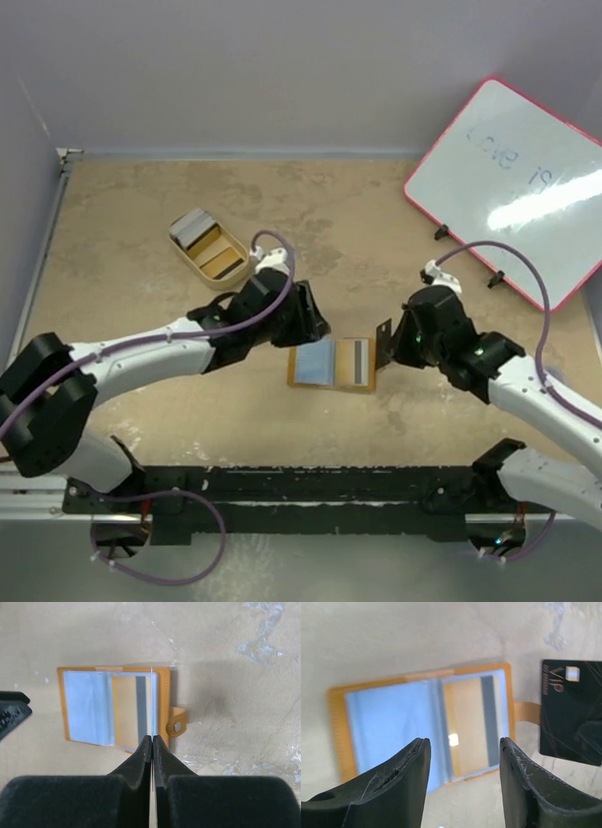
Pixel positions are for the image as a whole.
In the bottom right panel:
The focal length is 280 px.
* **required lateral move for the black credit card @ (x=574, y=711):** right
* **finger-to-holder @ (x=464, y=750) gap (meters):** 0.11
* **end effector to the black credit card @ (x=574, y=711) axial (meters):** 0.06
